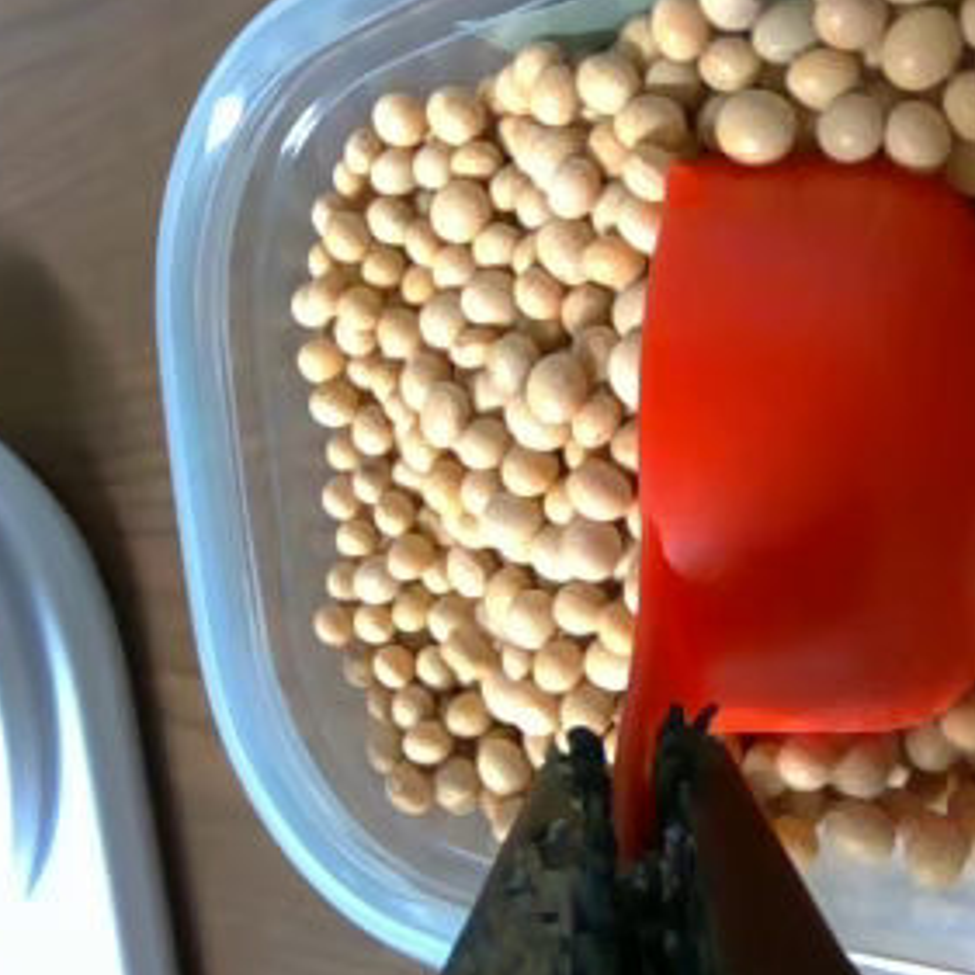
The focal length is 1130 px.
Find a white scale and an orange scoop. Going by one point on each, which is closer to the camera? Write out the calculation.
White scale: pixel (15, 924), depth ≈ 29.4 cm
Orange scoop: pixel (817, 449), depth ≈ 10.2 cm
Compare the depths: 10.2 < 29.4
Closer: orange scoop
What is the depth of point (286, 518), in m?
0.150
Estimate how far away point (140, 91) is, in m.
0.266
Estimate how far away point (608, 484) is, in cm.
13.1
